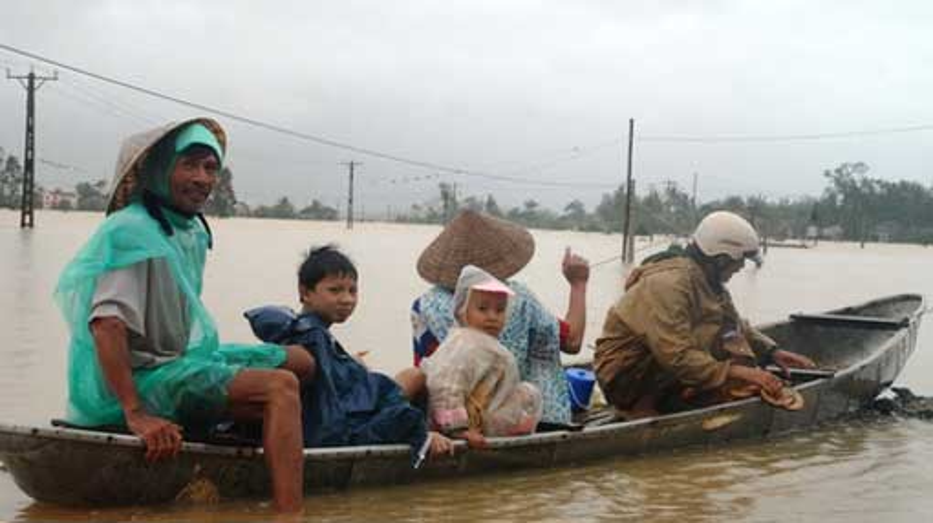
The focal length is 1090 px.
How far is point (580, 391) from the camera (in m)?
6.496
